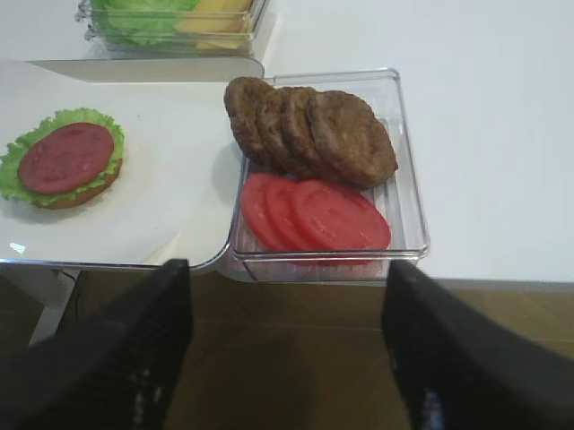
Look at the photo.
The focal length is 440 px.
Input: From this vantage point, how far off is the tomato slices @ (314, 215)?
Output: 31.4 cm
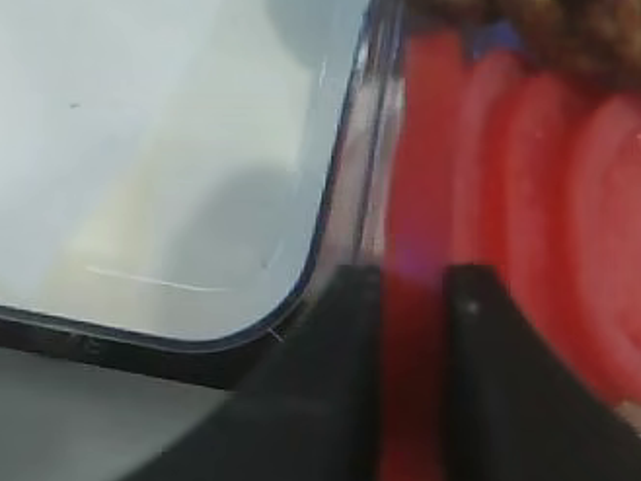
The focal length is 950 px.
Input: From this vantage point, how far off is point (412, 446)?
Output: 11.4 cm
